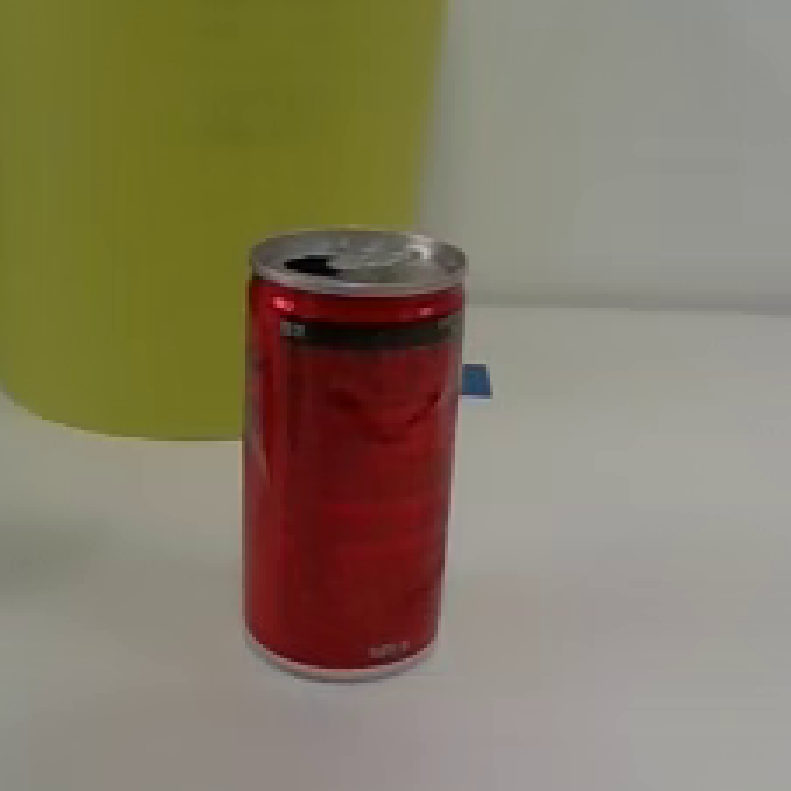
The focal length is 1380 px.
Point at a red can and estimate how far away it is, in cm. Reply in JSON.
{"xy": [351, 376], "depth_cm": 31.1}
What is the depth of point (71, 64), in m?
0.429
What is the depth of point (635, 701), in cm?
35.5
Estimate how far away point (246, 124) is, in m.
0.442
